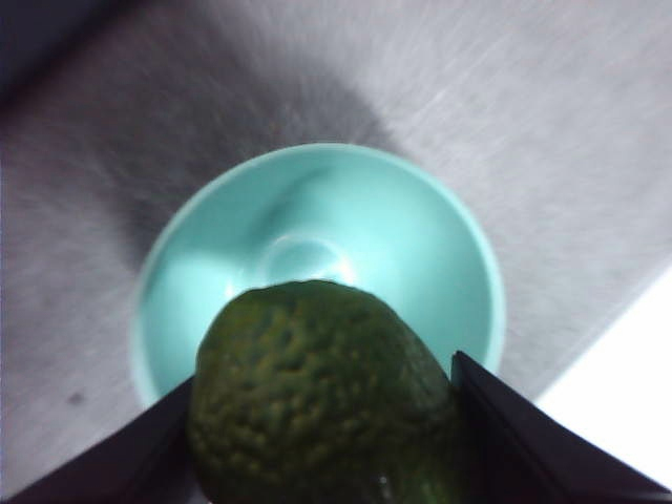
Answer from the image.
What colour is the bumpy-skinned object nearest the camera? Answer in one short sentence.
It is dark green.

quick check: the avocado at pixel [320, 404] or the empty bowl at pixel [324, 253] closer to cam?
the avocado

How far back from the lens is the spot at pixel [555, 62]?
8.8 inches

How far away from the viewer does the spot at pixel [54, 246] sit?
7.6 inches

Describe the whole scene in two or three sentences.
A bumpy, rounded object is held close to the camera by dark gripper fingers at the bottom of the view. Behind it, a round bowl sits on a flat surface, and a bright white area fills the lower right corner.

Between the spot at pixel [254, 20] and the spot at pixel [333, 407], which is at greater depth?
the spot at pixel [254, 20]

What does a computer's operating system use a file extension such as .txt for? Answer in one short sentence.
It helps identify the file's type and which program should open it.

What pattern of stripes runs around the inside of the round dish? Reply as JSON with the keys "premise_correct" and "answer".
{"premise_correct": false, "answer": "The inside of the round dish is plain, with no stripes."}

